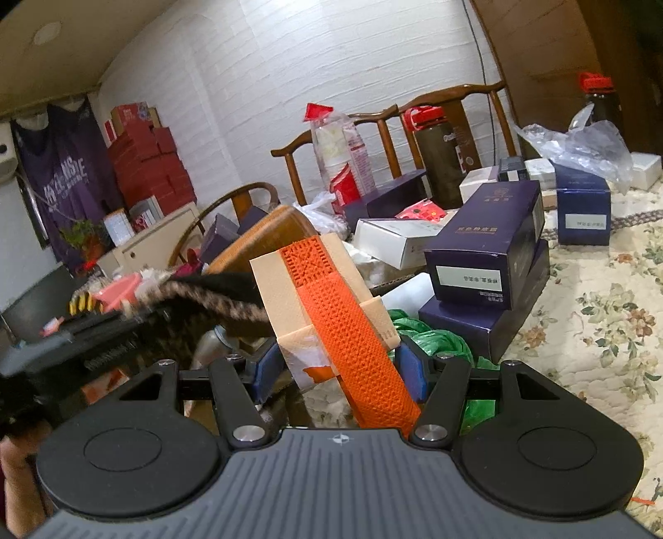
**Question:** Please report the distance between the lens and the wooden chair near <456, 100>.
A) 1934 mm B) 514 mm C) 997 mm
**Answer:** C) 997 mm

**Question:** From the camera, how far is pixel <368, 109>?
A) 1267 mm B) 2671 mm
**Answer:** A) 1267 mm

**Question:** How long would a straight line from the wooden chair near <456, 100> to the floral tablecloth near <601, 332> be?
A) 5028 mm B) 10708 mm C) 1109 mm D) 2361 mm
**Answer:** C) 1109 mm

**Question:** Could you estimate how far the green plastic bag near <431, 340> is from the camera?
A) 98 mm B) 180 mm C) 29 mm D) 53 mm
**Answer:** B) 180 mm

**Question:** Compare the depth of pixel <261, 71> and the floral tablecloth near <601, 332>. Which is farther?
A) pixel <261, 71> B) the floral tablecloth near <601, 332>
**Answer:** A) pixel <261, 71>

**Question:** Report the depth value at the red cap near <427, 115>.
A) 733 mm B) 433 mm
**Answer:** B) 433 mm

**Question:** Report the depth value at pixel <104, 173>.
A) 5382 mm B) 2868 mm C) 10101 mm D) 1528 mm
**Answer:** D) 1528 mm

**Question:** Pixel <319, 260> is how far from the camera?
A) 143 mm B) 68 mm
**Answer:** A) 143 mm

